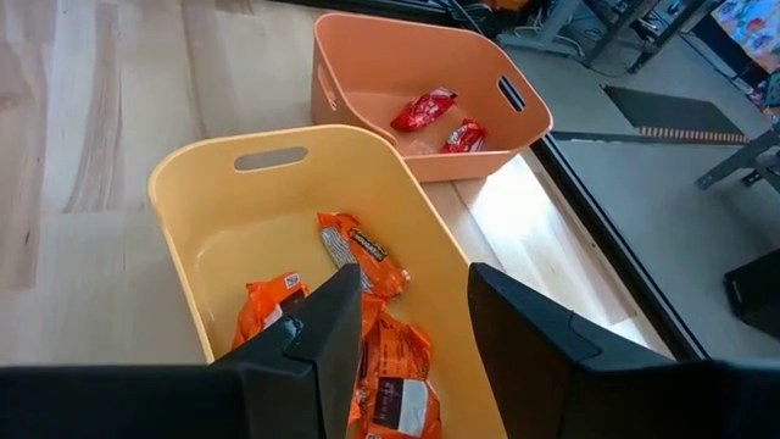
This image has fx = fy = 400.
The orange bin located at (385, 60) is located 33.1 centimeters from the end effector's fingertips.
The lateral offset of the orange packet located at (350, 245) from the gripper fingertips is 3.7 centimeters to the left.
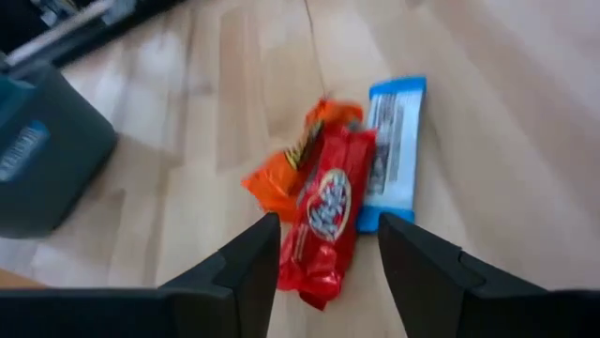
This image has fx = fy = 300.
The red candy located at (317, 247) is located 3.6 centimeters from the end effector's fingertips.
The lateral offset of the teal bin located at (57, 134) from the gripper fingertips is 20.1 centimeters to the left.
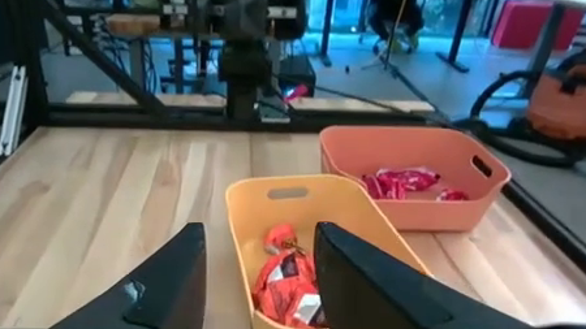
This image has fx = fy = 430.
The orange bin located at (301, 200) is located 36.2 centimeters from the end effector's fingertips.
